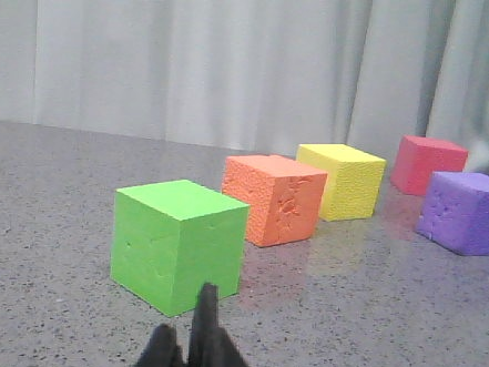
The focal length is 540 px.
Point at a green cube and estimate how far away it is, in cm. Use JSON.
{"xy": [179, 230], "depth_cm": 30.0}
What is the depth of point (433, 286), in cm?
40.8
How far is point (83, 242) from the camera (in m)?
0.407
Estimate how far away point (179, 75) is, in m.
0.746
